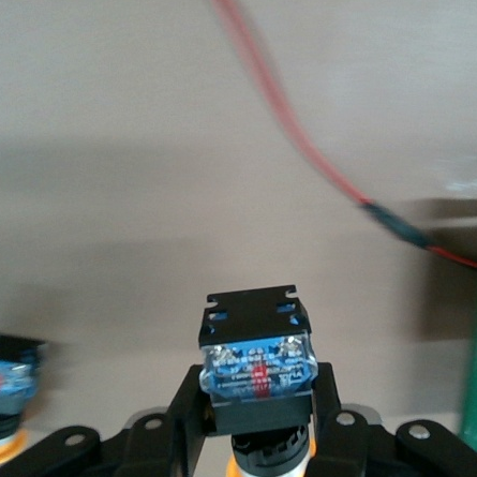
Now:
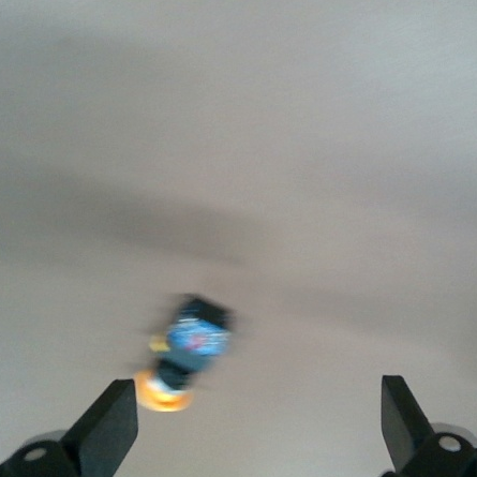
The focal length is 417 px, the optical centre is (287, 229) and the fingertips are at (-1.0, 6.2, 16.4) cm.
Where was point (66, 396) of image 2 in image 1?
out of view
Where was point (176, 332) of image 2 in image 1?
out of view
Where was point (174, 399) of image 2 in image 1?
out of view
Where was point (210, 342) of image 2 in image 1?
[11, 378]
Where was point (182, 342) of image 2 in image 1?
out of view
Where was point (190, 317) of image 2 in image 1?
out of view
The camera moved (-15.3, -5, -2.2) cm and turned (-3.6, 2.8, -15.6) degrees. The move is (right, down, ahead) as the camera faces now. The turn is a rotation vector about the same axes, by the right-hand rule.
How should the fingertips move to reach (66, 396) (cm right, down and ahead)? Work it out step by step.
In image 1: out of view, so can't triangulate
Depth by eye ~ 32.2 cm
Right of the camera ~ -17.2 cm
Down from the camera ~ 13.0 cm
Offset = (right, down, depth) - fingertips = (-17.2, 13.0, 32.2) - (-1.0, 6.2, 16.4) = (-16.2, 6.8, 15.8) cm
Between the fingers? no
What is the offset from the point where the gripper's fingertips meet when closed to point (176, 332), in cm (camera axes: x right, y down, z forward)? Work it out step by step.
In image 1: out of view, so can't triangulate
Depth by eye ~ 27.7 cm
Right of the camera = (x - centre x) * depth / focal length = (176 - 287) * 27.7 / 417 = -7.4 cm
Down from the camera = (y - centre y) * depth / focal length = (332 - 229) * 27.7 / 417 = 6.8 cm
Offset = (right, down, depth) - fingertips = (-7.4, 6.8, 27.7) - (-1.0, 6.2, 16.4) = (-6.4, 0.6, 11.3) cm
Between the fingers? no
